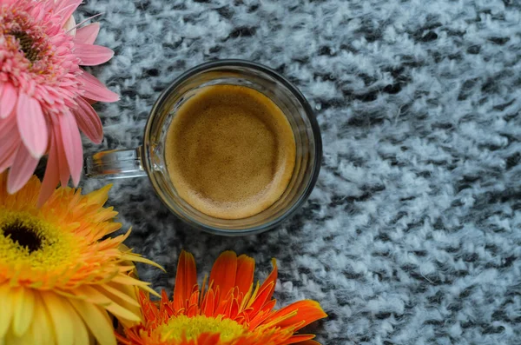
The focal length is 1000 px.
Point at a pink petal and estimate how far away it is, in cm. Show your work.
Location: (72, 146)
Opposite edges: (67, 112), (77, 184)
Span in the image = √((77 - 67)² + (184 - 112)²) = 73 px
Real span ≈ 2.5 cm
Depth = focal length × real span / span in the image = 1000 × 2.5 / 73 = 34.2 cm
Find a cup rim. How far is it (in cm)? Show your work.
Location: (282, 82)
Opposite edges: (181, 73), (291, 214)
Span in the image = √((291 - 181)² + (214 - 73)²) = 179 px
Real span ≈ 6.7 cm
Depth = focal length × real span / span in the image = 1000 × 6.7 / 179 = 37.4 cm
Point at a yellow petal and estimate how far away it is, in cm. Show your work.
Location: (107, 303)
Opposite edges: (78, 288), (138, 321)
Span in the image = √((138 - 78)² + (321 - 288)²) = 68 px
Real span ≈ 2.3 cm
Depth = focal length × real span / span in the image = 1000 × 2.3 / 68 = 33.8 cm
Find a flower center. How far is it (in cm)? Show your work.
Location: (200, 328)
Opposite edges: (155, 329), (246, 328)
Span in the image = √((246 - 155)² + (329 - 328)²) = 91 px
Real span ≈ 3.3 cm
Depth = focal length × real span / span in the image = 1000 × 3.3 / 91 = 36.3 cm
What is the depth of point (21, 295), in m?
0.330
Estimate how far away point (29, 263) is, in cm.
33.8
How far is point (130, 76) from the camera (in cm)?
39.6
